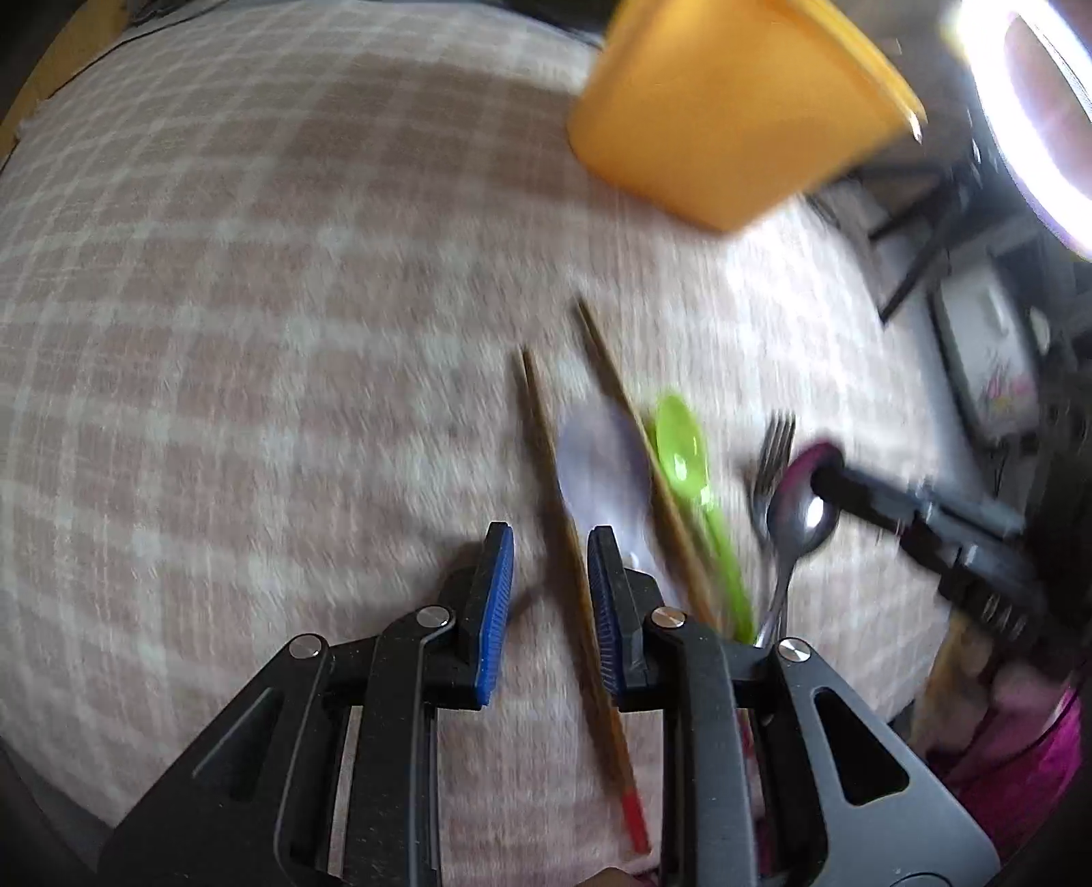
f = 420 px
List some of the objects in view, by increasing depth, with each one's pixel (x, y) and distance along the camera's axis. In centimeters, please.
- clear plastic spoon: [603, 468], 14.6 cm
- wooden chopstick: [679, 541], 14.8 cm
- green plastic spoon: [681, 448], 15.3 cm
- metal fork: [774, 456], 17.2 cm

